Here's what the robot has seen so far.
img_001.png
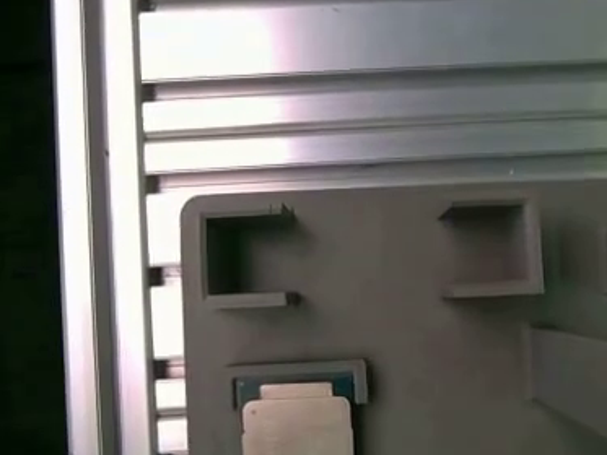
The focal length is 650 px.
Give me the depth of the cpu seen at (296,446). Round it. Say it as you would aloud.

Twenty-five centimetres.

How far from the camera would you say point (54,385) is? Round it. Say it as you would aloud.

One hundred fourteen centimetres.

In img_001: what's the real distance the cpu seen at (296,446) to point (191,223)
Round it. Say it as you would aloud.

Ten centimetres.

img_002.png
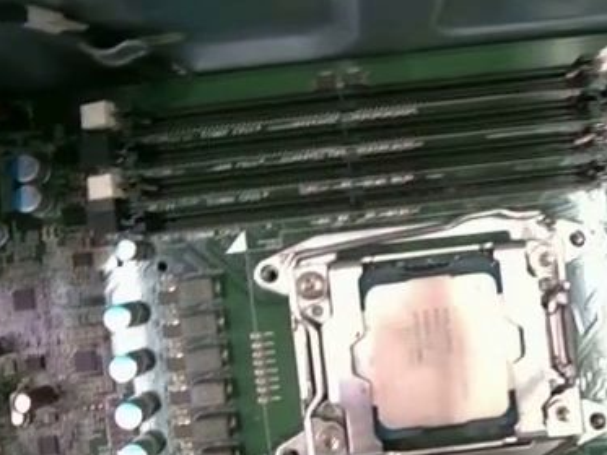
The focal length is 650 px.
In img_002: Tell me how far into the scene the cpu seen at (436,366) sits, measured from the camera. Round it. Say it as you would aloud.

Nineteen centimetres.

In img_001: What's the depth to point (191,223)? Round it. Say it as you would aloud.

Twenty-eight centimetres.

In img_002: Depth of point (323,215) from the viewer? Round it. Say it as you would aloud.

Twenty centimetres.

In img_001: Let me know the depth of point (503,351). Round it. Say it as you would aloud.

Twenty-six centimetres.

